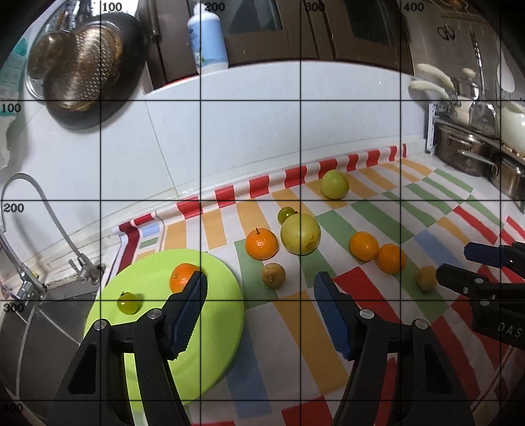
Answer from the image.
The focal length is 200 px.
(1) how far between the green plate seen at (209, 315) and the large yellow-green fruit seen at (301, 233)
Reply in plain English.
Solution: ~13.2 centimetres
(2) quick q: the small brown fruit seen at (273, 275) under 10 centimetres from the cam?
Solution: no
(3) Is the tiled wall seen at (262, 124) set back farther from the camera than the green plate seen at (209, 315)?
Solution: yes
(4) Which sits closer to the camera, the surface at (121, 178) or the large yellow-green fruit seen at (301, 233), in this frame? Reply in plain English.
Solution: Going with the large yellow-green fruit seen at (301, 233).
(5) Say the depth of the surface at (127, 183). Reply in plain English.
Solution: 31.8 centimetres, roughly.
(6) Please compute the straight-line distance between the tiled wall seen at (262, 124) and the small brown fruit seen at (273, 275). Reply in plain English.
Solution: 26.8 centimetres or so.
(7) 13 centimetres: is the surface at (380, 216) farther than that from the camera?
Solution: yes
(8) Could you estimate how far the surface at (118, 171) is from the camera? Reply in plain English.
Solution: 30.0 centimetres.
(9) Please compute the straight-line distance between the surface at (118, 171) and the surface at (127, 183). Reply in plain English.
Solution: About 3.0 centimetres.
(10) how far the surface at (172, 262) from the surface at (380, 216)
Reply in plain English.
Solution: I'd say 31.3 centimetres.
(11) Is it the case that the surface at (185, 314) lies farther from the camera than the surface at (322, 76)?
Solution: no
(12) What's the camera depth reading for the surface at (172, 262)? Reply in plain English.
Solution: Estimated at 25.4 centimetres.
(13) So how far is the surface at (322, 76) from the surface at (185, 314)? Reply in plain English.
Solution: I'd say 42.7 centimetres.
